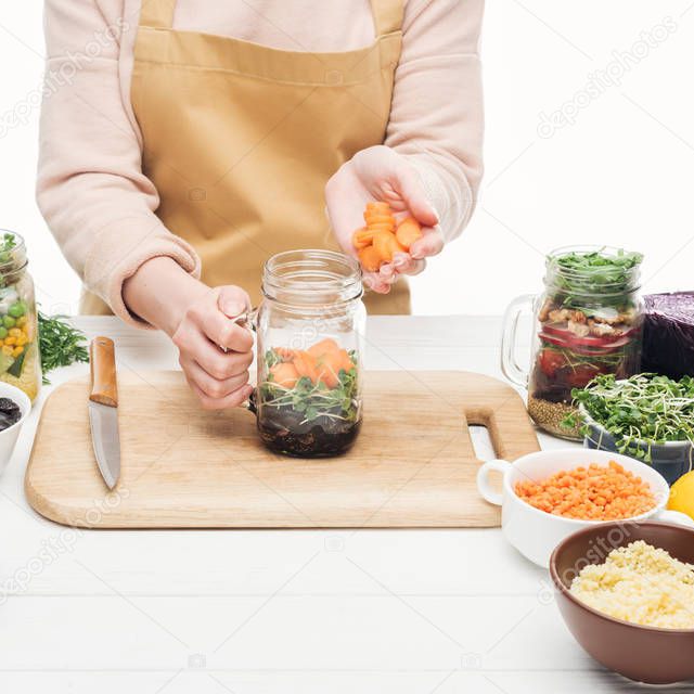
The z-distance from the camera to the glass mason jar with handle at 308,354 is 118 cm.
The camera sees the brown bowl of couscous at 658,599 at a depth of 96 cm.
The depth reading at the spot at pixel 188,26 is 139 cm.
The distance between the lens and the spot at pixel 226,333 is 118 cm.
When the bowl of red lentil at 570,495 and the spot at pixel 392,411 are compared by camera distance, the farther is the spot at pixel 392,411.
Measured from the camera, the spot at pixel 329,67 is 140 cm away.
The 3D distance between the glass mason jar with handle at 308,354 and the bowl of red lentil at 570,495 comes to 21 cm.
